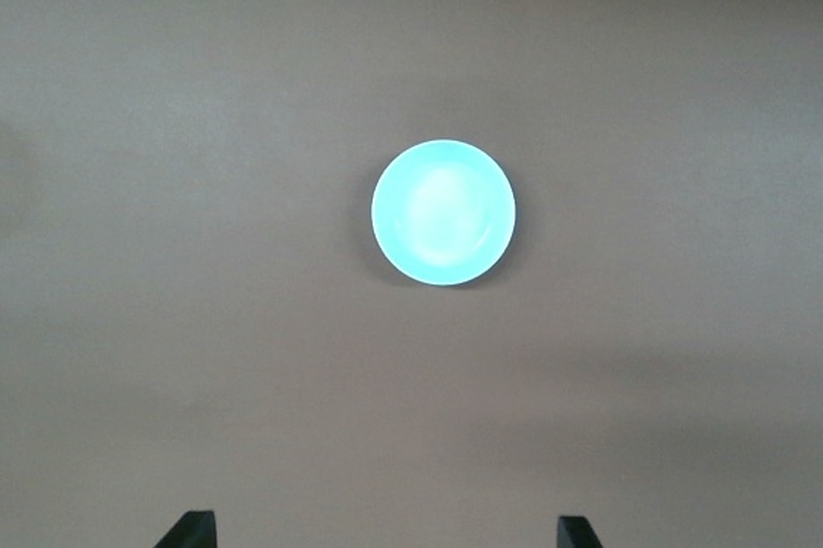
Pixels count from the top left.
For my lab report, what is the width of the light blue bowl at x=445, y=207?

Approximately 123 mm.

